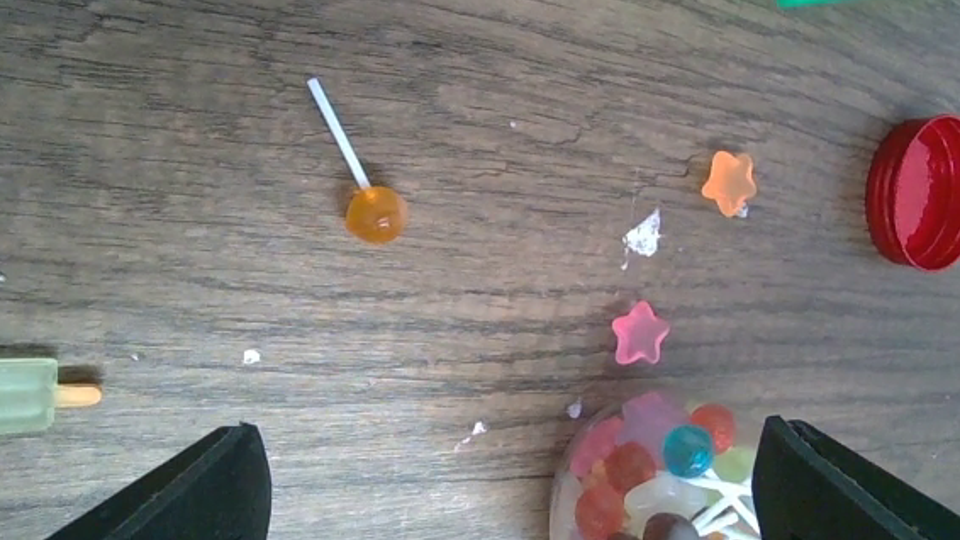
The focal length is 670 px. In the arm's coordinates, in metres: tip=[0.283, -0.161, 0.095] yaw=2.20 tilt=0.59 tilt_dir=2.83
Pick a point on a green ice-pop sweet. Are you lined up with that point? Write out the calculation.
Green ice-pop sweet: at (11, 396)
Spot straight below the gripper: (351, 325)
Gap right in the image ≈ -0.073 m
Gap up in the image ≈ -0.005 m
Image right, in the arm's axes = (cos(yaw), sin(yaw)) = (cos(2.20), sin(2.20)) = (-0.589, 0.808)
Image up, in the arm's axes = (-sin(yaw), cos(yaw)) = (-0.808, -0.589)
Move = gap right * image right + gap up * image up = -0.073 * (-0.589, 0.808) + (-0.005) * (-0.808, -0.589) = (0.047, -0.056) m
Target = tip + move = (0.283, -0.161) + (0.047, -0.056) = (0.330, -0.217) m
Distance to move = sqrt(0.047^2 + (-0.056)^2) = 0.073 m
Lined up (within 0.02 m)? 0.073 >= 0.02, so no
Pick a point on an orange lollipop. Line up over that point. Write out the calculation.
Orange lollipop: at (375, 218)
Spot straight below the gripper: (351, 325)
Gap right in the image ≈ 0.006 m
Gap up in the image ≈ 0.028 m
Image right, in the arm's axes = (cos(yaw), sin(yaw)) = (cos(2.20), sin(2.20)) = (-0.589, 0.808)
Image up, in the arm's axes = (-sin(yaw), cos(yaw)) = (-0.808, -0.589)
Move = gap right * image right + gap up * image up = 0.006 * (-0.589, 0.808) + 0.028 * (-0.808, -0.589) = (-0.026, -0.012) m
Target = tip + move = (0.283, -0.161) + (-0.026, -0.012) = (0.257, -0.173) m
Distance to move = sqrt((-0.026)^2 + (-0.012)^2) = 0.029 m
Lined up to begin with (within 0.02 m)? 0.029 >= 0.02, so no
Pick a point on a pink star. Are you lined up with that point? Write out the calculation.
Pink star: at (640, 331)
Spot straight below the gripper: (351, 325)
Gap right in the image ≈ 0.093 m
Gap up in the image ≈ -0.015 m
Image right, in the arm's axes = (cos(yaw), sin(yaw)) = (cos(2.20), sin(2.20)) = (-0.589, 0.808)
Image up, in the arm's axes = (-sin(yaw), cos(yaw)) = (-0.808, -0.589)
Move = gap right * image right + gap up * image up = 0.093 * (-0.589, 0.808) + (-0.015) * (-0.808, -0.589) = (-0.043, 0.084) m
Target = tip + move = (0.283, -0.161) + (-0.043, 0.084) = (0.240, -0.077) m
Distance to move = sqrt((-0.043)^2 + 0.084^2) = 0.094 m
Lined up (within 0.02 m)? 0.094 >= 0.02, so no
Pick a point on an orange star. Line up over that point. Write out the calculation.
Orange star: at (730, 187)
Spot straight below the gripper: (351, 325)
Gap right in the image ≈ 0.132 m
Gap up in the image ≈ 0.031 m
Image right, in the arm's axes = (cos(yaw), sin(yaw)) = (cos(2.20), sin(2.20)) = (-0.589, 0.808)
Image up, in the arm's axes = (-sin(yaw), cos(yaw)) = (-0.808, -0.589)
Move = gap right * image right + gap up * image up = 0.132 * (-0.589, 0.808) + 0.031 * (-0.808, -0.589) = (-0.103, 0.088) m
Target = tip + move = (0.283, -0.161) + (-0.103, 0.088) = (0.180, -0.073) m
Distance to move = sqrt((-0.103)^2 + 0.088^2) = 0.135 m
Lined up to begin with (within 0.02 m)? 0.135 >= 0.02, so no
